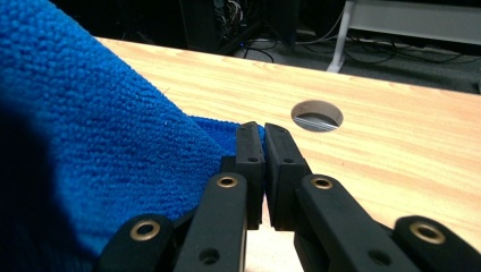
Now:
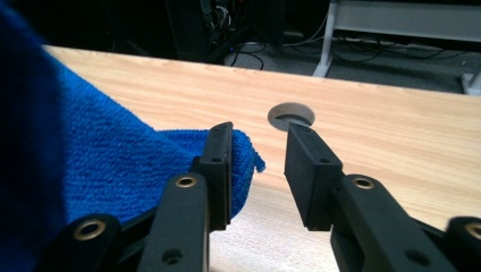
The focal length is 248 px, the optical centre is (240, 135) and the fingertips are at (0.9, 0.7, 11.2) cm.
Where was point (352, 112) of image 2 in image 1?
[384, 114]
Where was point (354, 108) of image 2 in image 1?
[386, 109]
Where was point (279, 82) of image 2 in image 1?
[303, 77]
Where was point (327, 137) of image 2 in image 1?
[357, 139]
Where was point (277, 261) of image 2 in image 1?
out of view
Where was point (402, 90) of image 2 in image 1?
[437, 91]
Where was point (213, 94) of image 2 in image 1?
[232, 88]
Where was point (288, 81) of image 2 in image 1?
[312, 77]
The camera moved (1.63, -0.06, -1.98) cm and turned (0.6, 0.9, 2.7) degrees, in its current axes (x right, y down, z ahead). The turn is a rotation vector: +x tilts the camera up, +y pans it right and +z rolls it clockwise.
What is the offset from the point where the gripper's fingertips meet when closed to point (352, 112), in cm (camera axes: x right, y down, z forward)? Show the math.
Same point in image 1: (384, 114)
Lens distortion: small
Without the rotation = (384, 114) rotated by (-0.6, -0.9, -2.7) degrees = (378, 110)
Parallax in x = 378 - 352 = 26 px
Pixels from centre = 378 - 240 = 138 px
Depth = (focal length * move right - pixels from centre * move ahead) / parallax = (248 * 1.63 - 138 * (-1.98)) / 26 = (404.24 - (-273.24)) / 26 = 677.48 / 26 = 26.1 cm
Right of the camera ~ 11.9 cm
Down from the camera ~ -2.4 cm
From the fingertips = (right, down, depth) - fingertips = (11.9, -2.4, 26.1) - (0.9, 0.7, 11.2) = (11.0, -3.1, 14.9) cm
Is that point where the fingertips would close? no
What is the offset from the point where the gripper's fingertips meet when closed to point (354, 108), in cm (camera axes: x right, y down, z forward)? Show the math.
Same point in image 1: (386, 109)
Lens distortion: small
Without the rotation = (386, 109) rotated by (-0.6, -0.9, -2.7) degrees = (379, 105)
Parallax in x = 379 - 354 = 25 px
Pixels from centre = 379 - 240 = 139 px
Depth = (focal length * move right - pixels from centre * move ahead) / parallax = (248 * 1.63 - 139 * (-1.98)) / 25 = (404.24 - (-275.22)) / 25 = 679.46 / 25 = 27.2 cm
Right of the camera ~ 12.7 cm
Down from the camera ~ -3.1 cm
From the fingertips = (right, down, depth) - fingertips = (12.7, -3.1, 27.2) - (0.9, 0.7, 11.2) = (11.8, -3.8, 16.0) cm
Is that point where the fingertips would close? no
